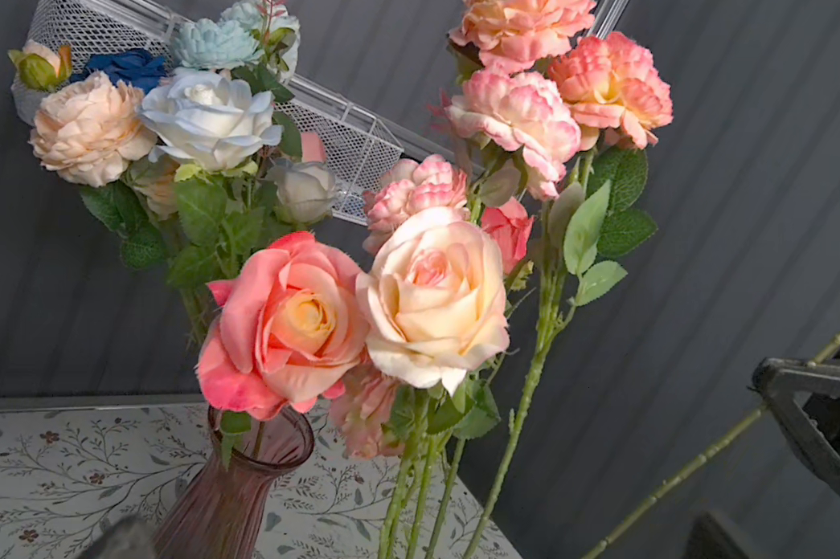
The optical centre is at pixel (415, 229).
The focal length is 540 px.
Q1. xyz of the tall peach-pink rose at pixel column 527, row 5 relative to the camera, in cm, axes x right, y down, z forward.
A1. (5.7, -11.3, 28.4)

